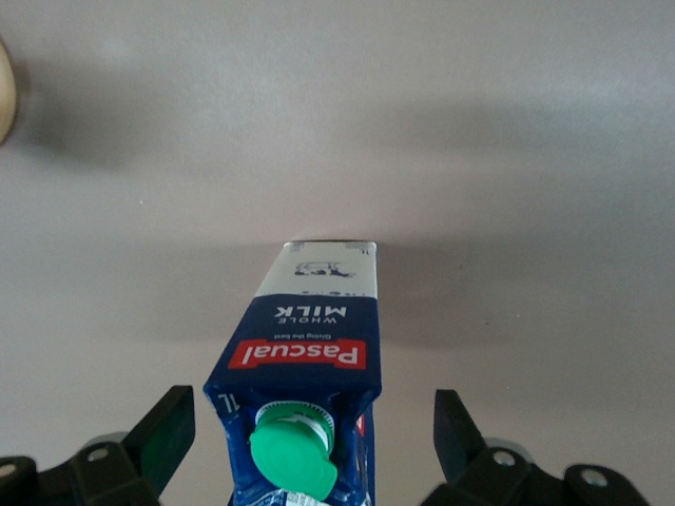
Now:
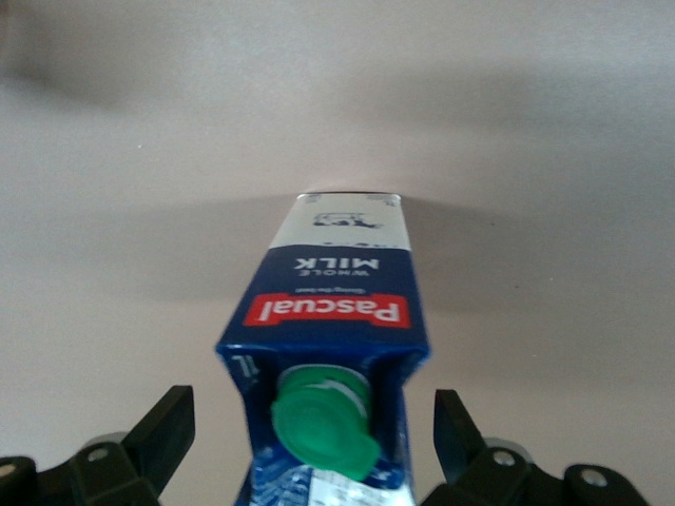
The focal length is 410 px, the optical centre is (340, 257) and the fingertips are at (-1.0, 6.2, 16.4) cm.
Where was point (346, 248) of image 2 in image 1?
[320, 297]
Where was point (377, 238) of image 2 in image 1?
[348, 287]
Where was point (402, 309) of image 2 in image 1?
[361, 352]
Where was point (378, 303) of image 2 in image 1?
[341, 347]
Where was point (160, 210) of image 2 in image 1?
[159, 258]
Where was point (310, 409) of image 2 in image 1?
[281, 439]
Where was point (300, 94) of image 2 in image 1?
[284, 155]
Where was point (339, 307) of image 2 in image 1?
[308, 351]
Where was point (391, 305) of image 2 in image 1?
[353, 349]
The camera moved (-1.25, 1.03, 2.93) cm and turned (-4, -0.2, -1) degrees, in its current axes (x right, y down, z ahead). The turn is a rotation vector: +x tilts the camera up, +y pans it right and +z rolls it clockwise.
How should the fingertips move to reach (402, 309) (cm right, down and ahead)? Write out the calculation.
Match in image 1: (361, 352)
Lens distortion: small
Without the rotation = (361, 352) rotated by (4, 0.2, 1) degrees = (361, 323)
Parallax in x = 361 − 402 = -41 px
Pixels from centre = 361 − 340 = 21 px
Depth = (focal length × move right − pixels from centre × move ahead) ÷ parallax = (410 × (-1.25) − 21 × 2.93) ÷ (-41) = (-512.5 − 61.53) ÷ (-41) = -574.03 ÷ (-41) = 14.0 cm
Right of the camera = (x − centre x) × depth ÷ focal length = (402 − 340) × 14.0 ÷ 410 = 2.1 cm
Down from the camera = (y − centre y) × depth ÷ focal length = (309 − 257) × 14.0 ÷ 410 = 1.8 cm
Offset = (right, down, depth) − fingertips = (2.1, 1.8, 14.0) − (-1.0, 6.2, 16.4) = (3.1, -4.4, -2.4) cm
Between the fingers? no
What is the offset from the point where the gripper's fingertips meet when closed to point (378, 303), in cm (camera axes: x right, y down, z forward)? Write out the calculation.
Match in image 1: (341, 347)
Lens distortion: small
Without the rotation = (341, 347) rotated by (4, 0.2, 1) degrees = (341, 317)
Parallax in x = 341 − 378 = -37 px
Pixels from centre = 341 − 340 = 1 px
Depth = (focal length × move right − pixels from centre × move ahead) ÷ parallax = (410 × (-1.25) − 1 × 2.93) ÷ (-37) = (-512.5 − 2.93) ÷ (-37) = -515.43 ÷ (-37) = 13.9 cm
Right of the camera = (x − centre x) × depth ÷ focal length = (378 − 340) × 13.9 ÷ 410 = 1.3 cm
Down from the camera = (y − centre y) × depth ÷ focal length = (303 − 257) × 13.9 ÷ 410 = 1.6 cm
Offset = (right, down, depth) − fingertips = (1.3, 1.6, 13.9) − (-1.0, 6.2, 16.4) = (2.3, -4.6, -2.5) cm
Between the fingers? no
